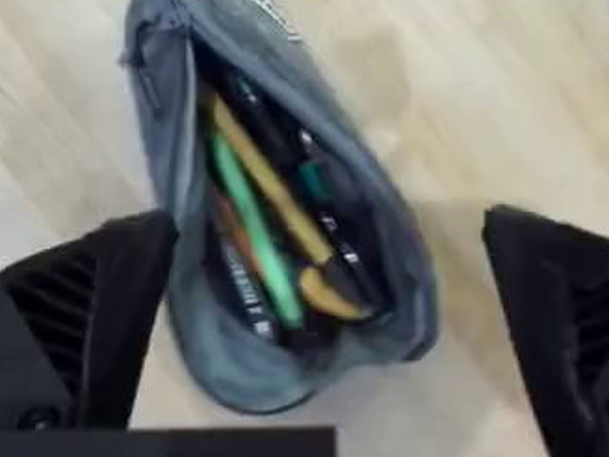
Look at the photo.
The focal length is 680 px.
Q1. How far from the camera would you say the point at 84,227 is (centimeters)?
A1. It's about 37.4 cm away.

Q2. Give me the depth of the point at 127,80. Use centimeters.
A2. I'd say 37.0 cm.

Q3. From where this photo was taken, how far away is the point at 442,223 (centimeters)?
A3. Roughly 38.3 cm.

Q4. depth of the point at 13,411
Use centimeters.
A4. It's roughly 13.7 cm from the lens.

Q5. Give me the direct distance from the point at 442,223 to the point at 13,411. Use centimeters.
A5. About 28.3 cm apart.

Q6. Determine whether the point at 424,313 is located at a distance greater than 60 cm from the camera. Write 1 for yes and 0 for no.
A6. 0

